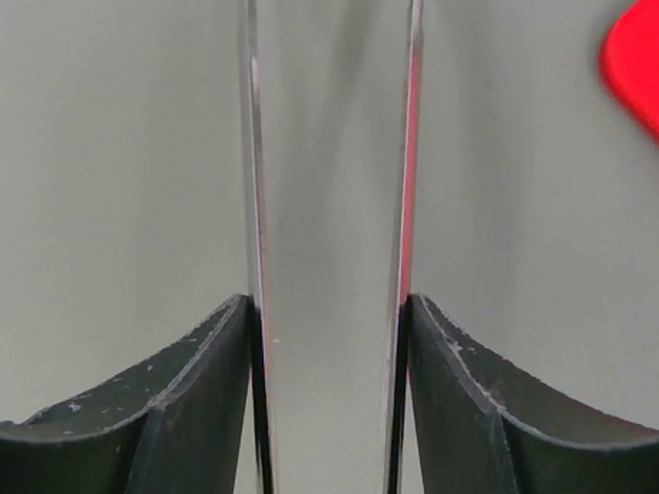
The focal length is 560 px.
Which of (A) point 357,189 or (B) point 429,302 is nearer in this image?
(B) point 429,302

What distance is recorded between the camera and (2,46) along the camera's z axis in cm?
23.3

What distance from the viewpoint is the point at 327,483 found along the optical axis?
22.2 cm

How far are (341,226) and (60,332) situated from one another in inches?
4.73

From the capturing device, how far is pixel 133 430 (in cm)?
6.7

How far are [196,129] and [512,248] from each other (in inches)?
5.36

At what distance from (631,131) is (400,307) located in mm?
119

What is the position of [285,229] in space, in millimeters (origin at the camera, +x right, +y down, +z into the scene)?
(-17, -7, 226)

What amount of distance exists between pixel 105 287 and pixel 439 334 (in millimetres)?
160

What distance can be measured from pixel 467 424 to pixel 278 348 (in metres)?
0.149

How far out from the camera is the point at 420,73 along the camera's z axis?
0.745 ft

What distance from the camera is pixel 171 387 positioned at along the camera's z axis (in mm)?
87

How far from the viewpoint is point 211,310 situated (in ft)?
0.740

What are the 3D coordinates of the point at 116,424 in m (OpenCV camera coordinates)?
(-0.026, 0.022, 0.069)

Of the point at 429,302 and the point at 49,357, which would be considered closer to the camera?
the point at 429,302

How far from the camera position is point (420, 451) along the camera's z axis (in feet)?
0.415

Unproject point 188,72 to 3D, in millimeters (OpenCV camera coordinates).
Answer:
(-58, -72, 230)

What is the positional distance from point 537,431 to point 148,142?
201 millimetres

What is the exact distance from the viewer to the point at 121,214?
228mm

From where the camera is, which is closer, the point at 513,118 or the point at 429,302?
the point at 429,302

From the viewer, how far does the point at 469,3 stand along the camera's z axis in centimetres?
22.8
